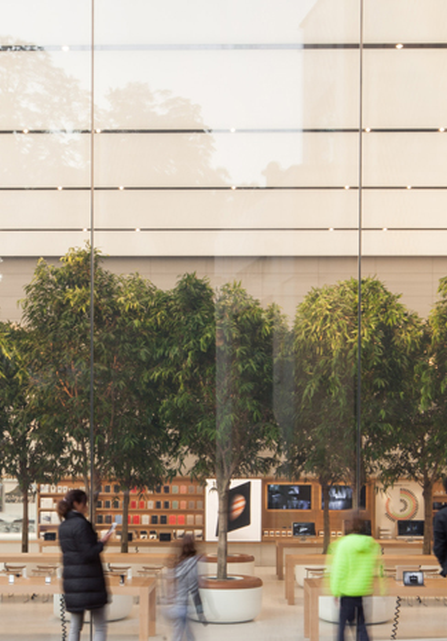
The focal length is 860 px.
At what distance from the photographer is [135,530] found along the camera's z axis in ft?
31.3

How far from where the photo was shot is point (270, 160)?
9553mm

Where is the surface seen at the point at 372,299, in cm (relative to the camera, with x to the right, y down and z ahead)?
(170, -24, 983)

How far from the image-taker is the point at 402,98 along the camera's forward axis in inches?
396

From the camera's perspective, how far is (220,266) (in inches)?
376

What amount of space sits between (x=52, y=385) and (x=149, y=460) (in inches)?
52.4

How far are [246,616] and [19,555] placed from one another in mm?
2551

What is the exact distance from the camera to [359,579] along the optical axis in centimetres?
782

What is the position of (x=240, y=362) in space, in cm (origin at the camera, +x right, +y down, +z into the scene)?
(18, 46, 956)

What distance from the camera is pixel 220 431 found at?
9.52m

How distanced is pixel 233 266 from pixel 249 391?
4.57 feet

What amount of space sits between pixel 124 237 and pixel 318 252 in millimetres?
2157

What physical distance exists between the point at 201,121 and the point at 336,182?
1.65 m

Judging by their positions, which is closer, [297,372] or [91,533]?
[91,533]

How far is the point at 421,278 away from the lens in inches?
394

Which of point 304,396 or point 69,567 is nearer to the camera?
point 69,567

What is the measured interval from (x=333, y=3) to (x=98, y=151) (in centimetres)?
316

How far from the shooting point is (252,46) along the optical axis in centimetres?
963

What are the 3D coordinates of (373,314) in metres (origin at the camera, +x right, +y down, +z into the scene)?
(1.71, -0.07, 9.83)

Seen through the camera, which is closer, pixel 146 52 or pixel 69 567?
pixel 69 567

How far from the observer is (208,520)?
952 cm
